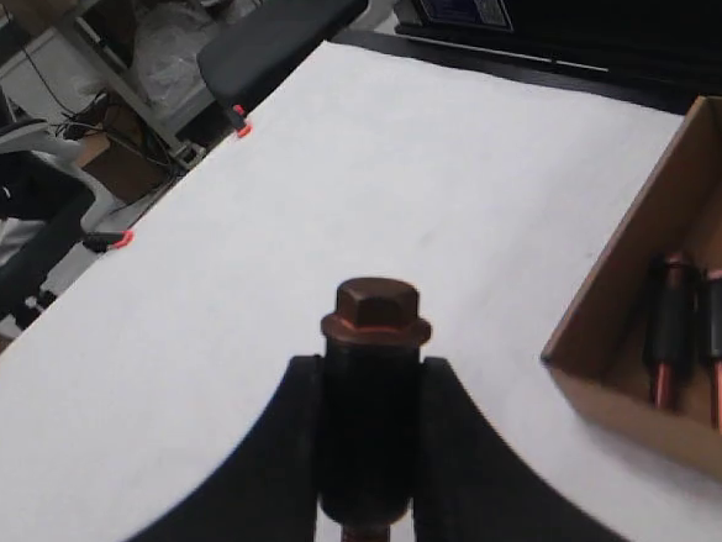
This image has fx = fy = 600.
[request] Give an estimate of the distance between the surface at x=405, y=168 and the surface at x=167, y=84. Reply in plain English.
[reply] 82.1 inches or so.
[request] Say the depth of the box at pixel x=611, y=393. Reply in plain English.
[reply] Roughly 8.8 inches.
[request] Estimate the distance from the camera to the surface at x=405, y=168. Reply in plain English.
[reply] Approximately 17.6 inches.
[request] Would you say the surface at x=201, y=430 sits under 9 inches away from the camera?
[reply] no
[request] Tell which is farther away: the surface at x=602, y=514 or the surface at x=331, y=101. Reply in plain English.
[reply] Probably the surface at x=331, y=101.
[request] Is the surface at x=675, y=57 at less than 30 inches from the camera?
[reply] yes
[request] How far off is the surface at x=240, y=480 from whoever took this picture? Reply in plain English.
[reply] Looks like 3.0 inches.
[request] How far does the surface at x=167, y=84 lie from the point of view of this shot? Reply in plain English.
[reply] Estimated at 89.8 inches.
